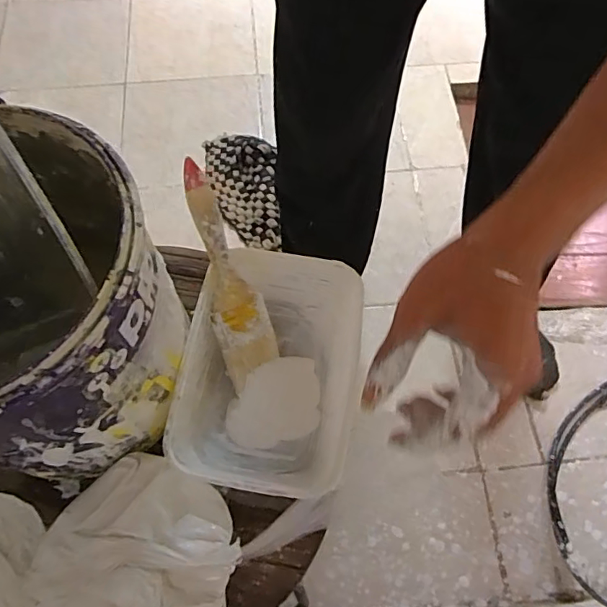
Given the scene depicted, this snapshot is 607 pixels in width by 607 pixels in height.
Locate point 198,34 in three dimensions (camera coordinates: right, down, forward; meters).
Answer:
(-0.252, -0.646, 1.229)

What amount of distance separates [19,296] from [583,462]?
834 mm

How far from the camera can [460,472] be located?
797mm

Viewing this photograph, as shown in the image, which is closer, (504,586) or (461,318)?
(461,318)

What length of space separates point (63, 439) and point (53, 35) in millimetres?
1230

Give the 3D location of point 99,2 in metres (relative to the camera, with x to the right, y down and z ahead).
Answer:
(-0.499, -0.735, 1.250)

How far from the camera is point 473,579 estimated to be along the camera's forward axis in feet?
2.42

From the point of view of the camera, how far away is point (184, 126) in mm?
1100

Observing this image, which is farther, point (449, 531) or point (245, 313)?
point (449, 531)

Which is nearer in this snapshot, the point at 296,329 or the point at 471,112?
the point at 296,329

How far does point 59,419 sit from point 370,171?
520mm

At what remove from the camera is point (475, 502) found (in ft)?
2.56

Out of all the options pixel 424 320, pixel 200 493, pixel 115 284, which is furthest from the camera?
pixel 200 493

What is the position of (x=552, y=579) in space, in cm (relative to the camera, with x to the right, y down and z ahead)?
(35.6, 39.4, 73.2)

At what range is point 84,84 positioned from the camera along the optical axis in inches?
44.54

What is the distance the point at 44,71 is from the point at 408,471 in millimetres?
1129

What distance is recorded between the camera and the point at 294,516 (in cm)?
35.1

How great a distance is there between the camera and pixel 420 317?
0.903ft

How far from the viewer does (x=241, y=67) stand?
118.2cm

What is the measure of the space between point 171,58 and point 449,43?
64.1 cm

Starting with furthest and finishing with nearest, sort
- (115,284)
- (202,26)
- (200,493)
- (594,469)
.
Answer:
(202,26) > (594,469) > (200,493) > (115,284)

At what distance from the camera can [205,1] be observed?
127.9 cm

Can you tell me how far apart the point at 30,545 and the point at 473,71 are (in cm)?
120.7
